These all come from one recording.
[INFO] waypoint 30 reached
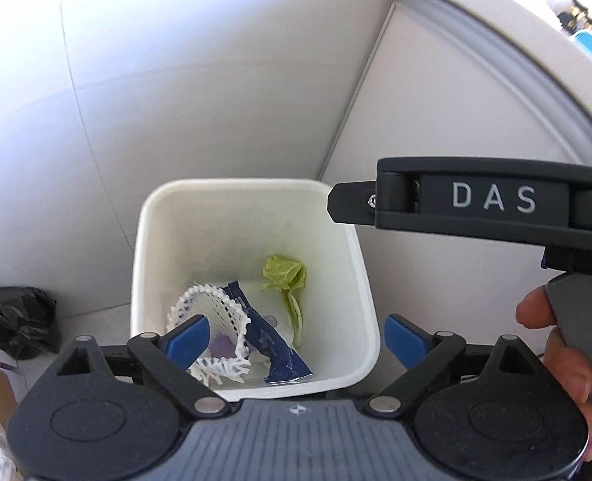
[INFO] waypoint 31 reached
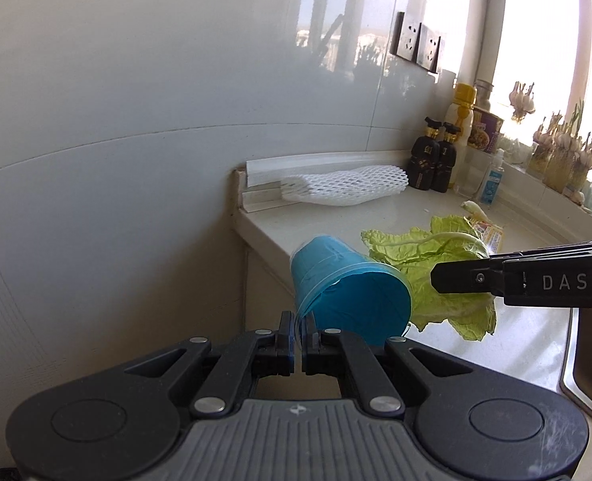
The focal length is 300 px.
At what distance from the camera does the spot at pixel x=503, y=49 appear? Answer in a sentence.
The depth is 21 in.
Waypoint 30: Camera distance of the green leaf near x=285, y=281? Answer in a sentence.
That's 16 in.
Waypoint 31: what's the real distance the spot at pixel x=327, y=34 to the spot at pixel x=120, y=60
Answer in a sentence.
That's roughly 11 in.
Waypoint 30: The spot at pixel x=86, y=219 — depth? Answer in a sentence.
Its depth is about 15 in.
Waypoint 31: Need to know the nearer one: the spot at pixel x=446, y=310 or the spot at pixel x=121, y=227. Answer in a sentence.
The spot at pixel x=446, y=310 is nearer.
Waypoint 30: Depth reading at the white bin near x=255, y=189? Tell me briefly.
Depth: 12 in.
